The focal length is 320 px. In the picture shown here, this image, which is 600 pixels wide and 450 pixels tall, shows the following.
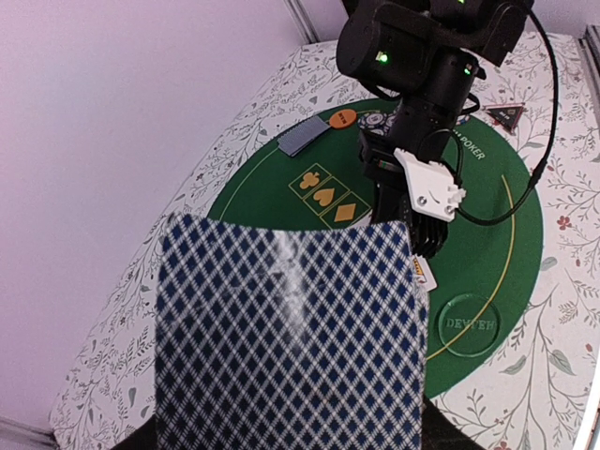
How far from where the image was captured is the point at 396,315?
0.216ft

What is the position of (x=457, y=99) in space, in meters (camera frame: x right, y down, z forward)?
(0.137, -0.104, 0.238)

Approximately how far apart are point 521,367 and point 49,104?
0.700 metres

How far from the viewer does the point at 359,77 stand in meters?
0.224

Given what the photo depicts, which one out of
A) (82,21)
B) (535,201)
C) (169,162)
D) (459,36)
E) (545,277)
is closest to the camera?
(459,36)

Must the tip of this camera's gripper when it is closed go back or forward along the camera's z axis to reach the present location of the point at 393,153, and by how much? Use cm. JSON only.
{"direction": "forward", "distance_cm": 17.7}

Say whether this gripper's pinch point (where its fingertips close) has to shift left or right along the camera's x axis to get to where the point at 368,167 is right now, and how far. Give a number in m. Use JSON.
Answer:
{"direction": "right", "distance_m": 0.062}

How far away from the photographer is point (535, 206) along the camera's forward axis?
285 millimetres

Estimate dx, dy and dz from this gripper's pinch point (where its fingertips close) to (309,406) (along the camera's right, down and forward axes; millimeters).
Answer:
(2, -13, -35)

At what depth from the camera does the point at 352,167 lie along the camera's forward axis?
1.444ft

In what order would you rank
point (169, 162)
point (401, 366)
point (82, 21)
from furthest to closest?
point (169, 162)
point (82, 21)
point (401, 366)

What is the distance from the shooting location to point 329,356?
6.3cm

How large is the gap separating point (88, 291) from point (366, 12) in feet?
1.970

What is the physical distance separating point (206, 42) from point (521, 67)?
62.1 centimetres

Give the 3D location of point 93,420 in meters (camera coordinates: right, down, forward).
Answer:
(-0.330, 0.323, 0.374)

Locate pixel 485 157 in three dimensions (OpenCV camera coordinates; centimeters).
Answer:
(23.6, -7.9, 35.0)

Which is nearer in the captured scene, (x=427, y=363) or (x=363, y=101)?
(x=427, y=363)

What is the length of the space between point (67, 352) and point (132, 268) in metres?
0.221

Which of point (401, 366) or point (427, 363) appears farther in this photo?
point (427, 363)

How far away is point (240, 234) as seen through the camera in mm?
75

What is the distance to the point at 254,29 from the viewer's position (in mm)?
687

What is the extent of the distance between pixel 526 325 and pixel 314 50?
2.536ft

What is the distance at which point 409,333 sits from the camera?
64 mm

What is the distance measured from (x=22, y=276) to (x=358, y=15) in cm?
59.5

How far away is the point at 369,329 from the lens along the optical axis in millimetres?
65

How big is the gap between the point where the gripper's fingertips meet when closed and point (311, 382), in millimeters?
38

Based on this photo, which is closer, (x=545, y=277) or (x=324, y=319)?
(x=324, y=319)
